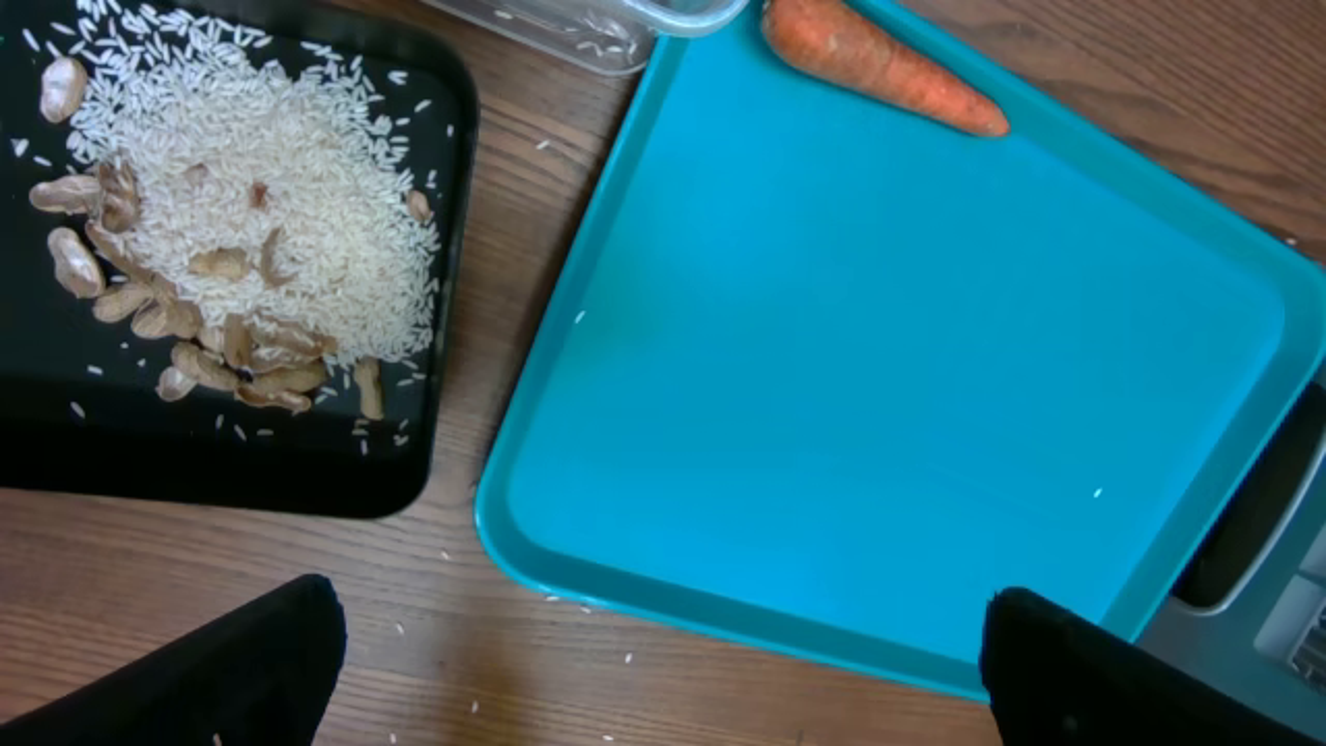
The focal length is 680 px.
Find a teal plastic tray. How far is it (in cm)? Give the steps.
Pixel: (927, 353)
Endpoints: (799, 653), (1036, 92)
Size in pixels = sqrt((1036 - 799)^2 + (653 - 92)^2) = 609 px
True size ≈ 30.3 cm
Depth = focal length * true size / size in pixels = 680 * 30.3 / 609 = 33.8 cm
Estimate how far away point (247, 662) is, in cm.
7.4
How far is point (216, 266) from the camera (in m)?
0.26
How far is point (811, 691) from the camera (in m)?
0.40
